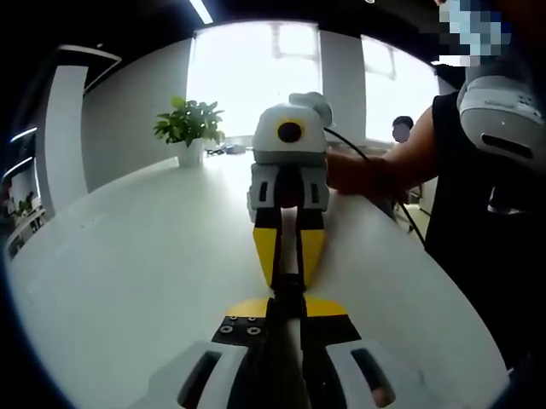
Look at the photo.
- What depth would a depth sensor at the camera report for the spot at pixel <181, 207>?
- About 0.310 metres
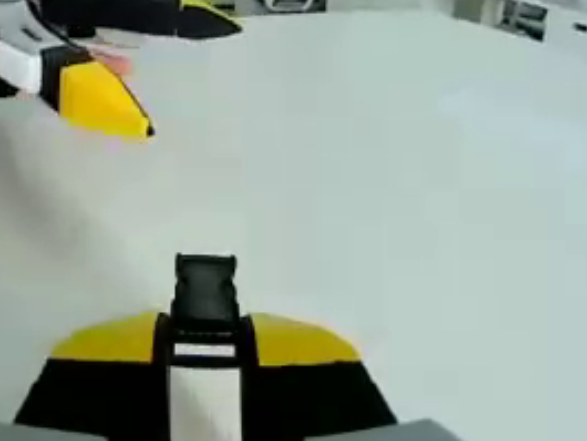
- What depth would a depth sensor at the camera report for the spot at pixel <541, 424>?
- About 0.155 metres
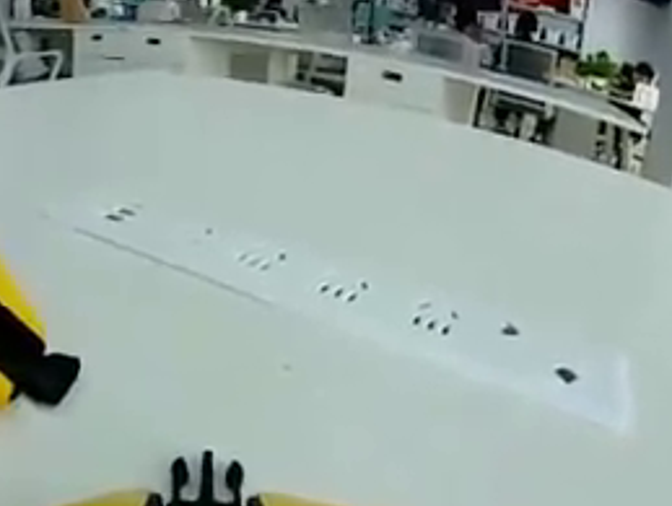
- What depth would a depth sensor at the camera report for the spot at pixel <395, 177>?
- About 0.434 metres
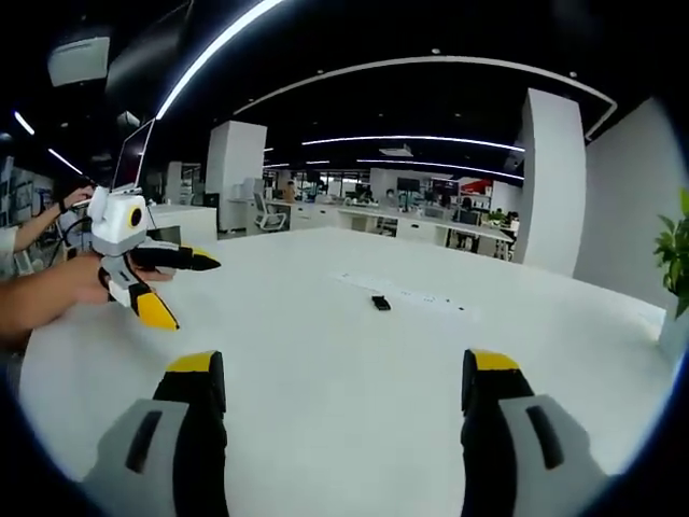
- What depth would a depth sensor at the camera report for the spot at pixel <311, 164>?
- About 5.174 metres
